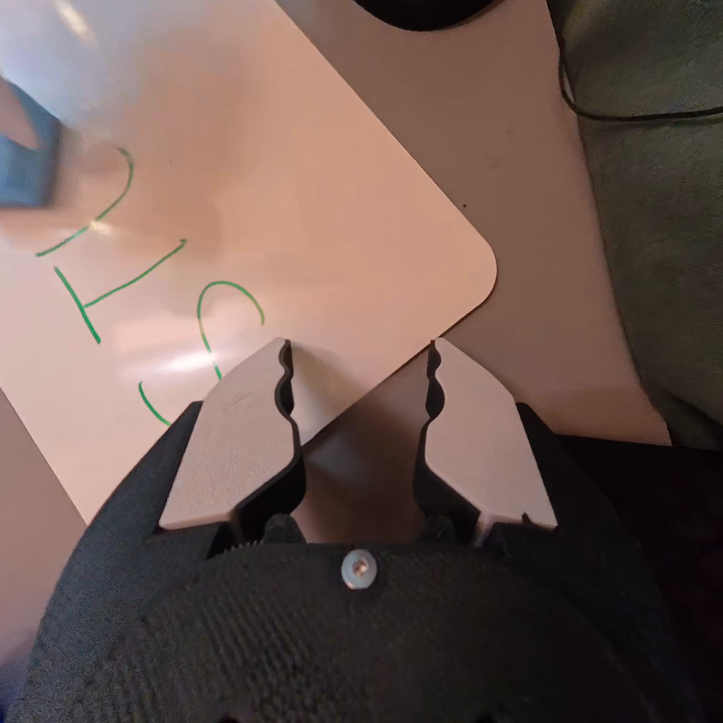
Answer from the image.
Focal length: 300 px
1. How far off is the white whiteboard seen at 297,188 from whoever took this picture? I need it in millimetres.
154 mm
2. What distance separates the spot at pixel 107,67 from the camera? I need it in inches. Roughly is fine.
6 in
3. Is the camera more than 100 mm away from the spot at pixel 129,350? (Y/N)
Y
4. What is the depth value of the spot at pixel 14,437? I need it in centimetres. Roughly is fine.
15 cm
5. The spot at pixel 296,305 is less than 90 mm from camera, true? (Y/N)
N
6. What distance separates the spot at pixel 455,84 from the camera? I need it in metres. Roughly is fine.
0.16 m
